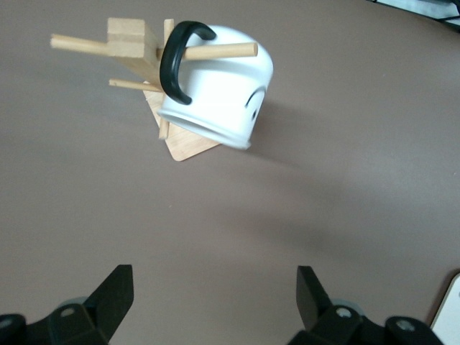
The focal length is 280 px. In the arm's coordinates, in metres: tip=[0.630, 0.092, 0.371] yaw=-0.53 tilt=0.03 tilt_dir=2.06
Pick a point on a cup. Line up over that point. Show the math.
Cup: pixel (219, 90)
Going straight down, the gripper lands at: (231, 193)
Gap right in the image ≈ 0.000 m
Gap up in the image ≈ 0.128 m
Image right, in the arm's axes = (cos(yaw), sin(yaw)) = (cos(-0.53), sin(-0.53)) = (0.863, -0.506)
Image up, in the arm's axes = (-sin(yaw), cos(yaw)) = (0.506, 0.863)
Move = gap right · image right + gap up · image up = 0.000 · (0.863, -0.506) + 0.128 · (0.506, 0.863) = (0.065, 0.110) m
New position = tip + move = (0.630, 0.092) + (0.065, 0.110) = (0.695, 0.202) m
Distance to move = √(0.065² + 0.110²) = 0.128 m
Already lined up (within 0.02 m)? 0.128 ≥ 0.02, so no
